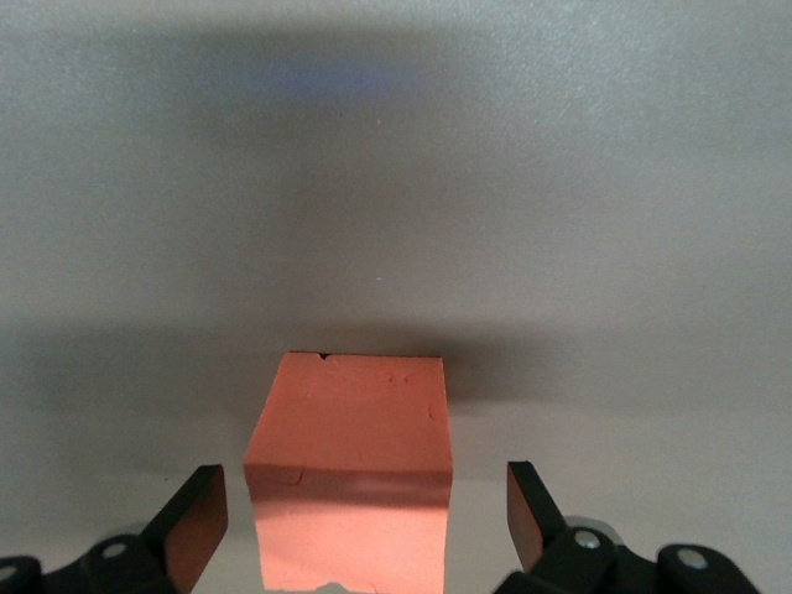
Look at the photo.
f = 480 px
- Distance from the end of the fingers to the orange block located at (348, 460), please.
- I estimate 1.7 cm.
